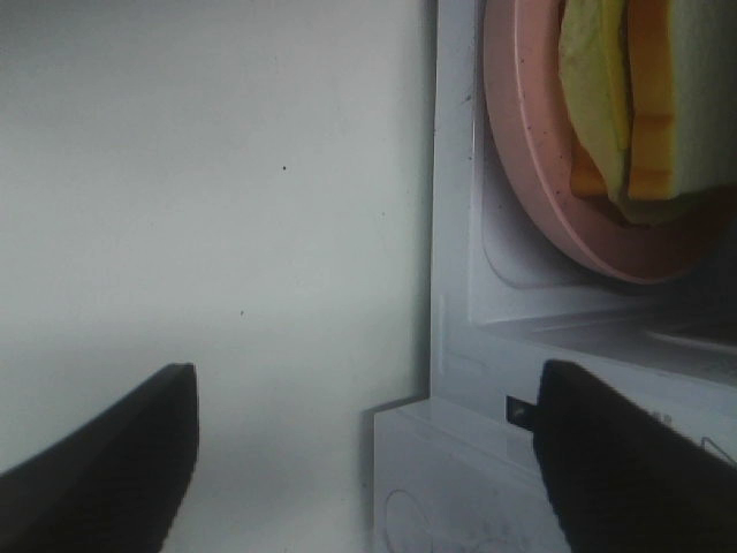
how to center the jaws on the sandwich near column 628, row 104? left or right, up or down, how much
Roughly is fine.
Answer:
Adjust 5 in right and 2 in up.
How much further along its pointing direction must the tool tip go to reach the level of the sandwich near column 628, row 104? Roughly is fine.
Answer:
Looks like 7 in.
